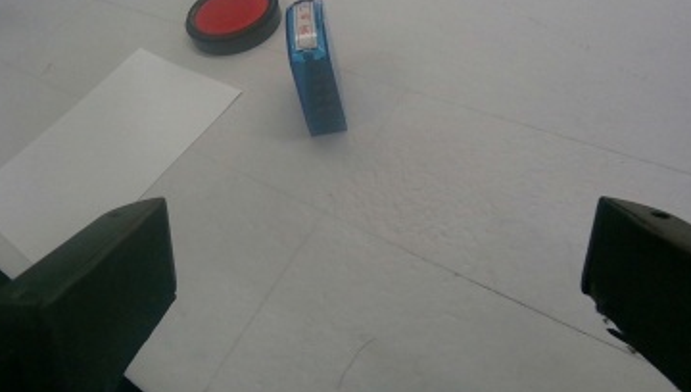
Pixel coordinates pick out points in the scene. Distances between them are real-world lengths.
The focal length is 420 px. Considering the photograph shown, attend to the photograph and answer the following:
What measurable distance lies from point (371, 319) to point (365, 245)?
0.114 ft

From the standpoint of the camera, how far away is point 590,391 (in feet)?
0.500

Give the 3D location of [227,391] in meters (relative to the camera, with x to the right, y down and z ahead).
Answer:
(-0.049, 0.080, 0.172)

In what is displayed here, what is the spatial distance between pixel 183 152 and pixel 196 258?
2.82 inches

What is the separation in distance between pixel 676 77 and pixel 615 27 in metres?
0.048

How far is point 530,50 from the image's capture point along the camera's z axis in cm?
24.5

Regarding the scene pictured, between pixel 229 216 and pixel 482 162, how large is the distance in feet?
0.433

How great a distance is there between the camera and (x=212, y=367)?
0.177 metres

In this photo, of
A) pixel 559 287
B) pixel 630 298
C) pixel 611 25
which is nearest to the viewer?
pixel 630 298

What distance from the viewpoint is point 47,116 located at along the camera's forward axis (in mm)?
282

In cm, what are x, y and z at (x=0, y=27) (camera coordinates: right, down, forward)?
(-30.2, -14.7, 35.4)

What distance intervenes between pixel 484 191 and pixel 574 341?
0.240 feet

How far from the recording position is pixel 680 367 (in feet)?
0.230

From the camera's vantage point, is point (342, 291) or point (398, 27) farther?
point (398, 27)

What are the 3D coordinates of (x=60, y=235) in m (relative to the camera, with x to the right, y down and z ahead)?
(-0.156, 0.022, 0.225)

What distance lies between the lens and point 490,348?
0.165 meters

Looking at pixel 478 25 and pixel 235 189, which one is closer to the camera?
pixel 235 189

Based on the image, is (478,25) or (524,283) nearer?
(524,283)

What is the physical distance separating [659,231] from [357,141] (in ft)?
0.547

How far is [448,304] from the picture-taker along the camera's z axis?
17.6 centimetres

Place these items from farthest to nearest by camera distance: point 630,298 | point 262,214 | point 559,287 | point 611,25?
point 611,25 > point 262,214 > point 559,287 > point 630,298

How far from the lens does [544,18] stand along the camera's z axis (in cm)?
25.8

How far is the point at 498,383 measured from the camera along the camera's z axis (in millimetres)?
158
